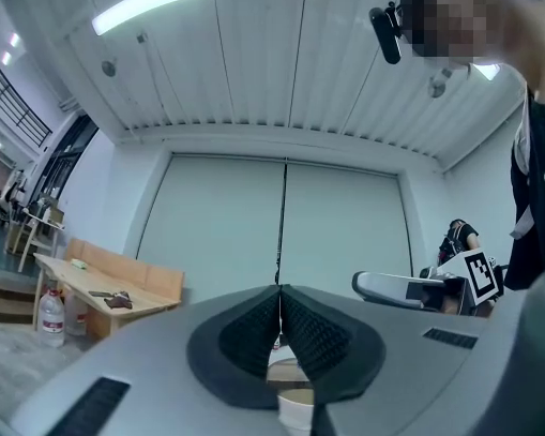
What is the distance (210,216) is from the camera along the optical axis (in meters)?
1.833

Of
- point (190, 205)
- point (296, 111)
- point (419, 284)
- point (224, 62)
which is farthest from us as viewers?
point (190, 205)

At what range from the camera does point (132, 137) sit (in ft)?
6.498

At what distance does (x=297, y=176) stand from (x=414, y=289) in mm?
1967

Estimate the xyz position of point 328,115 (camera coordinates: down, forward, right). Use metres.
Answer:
(-1.229, 1.658, 0.666)

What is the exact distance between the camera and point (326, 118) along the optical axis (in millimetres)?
1705

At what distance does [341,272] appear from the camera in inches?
63.25

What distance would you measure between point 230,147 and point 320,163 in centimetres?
123.2

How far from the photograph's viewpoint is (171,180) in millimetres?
2007

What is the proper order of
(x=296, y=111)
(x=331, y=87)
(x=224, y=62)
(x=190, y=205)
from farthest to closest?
1. (x=190, y=205)
2. (x=296, y=111)
3. (x=331, y=87)
4. (x=224, y=62)

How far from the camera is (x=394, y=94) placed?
120.2 cm

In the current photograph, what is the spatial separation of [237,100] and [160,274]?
6.777ft

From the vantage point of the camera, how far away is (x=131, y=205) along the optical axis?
163.9 cm

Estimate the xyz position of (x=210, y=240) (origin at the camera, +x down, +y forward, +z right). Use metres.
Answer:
(0.255, 1.743, -0.689)

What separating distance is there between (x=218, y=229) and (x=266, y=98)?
1592 mm

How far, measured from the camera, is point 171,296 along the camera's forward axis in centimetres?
131.7

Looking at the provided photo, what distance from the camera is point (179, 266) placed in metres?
1.644

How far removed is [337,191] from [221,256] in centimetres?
158.1

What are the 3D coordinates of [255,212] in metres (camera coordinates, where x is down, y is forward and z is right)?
(-0.060, 1.848, -0.197)

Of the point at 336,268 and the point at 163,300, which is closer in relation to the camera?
the point at 163,300

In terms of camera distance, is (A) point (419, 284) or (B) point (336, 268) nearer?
(A) point (419, 284)

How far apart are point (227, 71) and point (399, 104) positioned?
6.352ft

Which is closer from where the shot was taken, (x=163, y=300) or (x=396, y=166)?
(x=163, y=300)
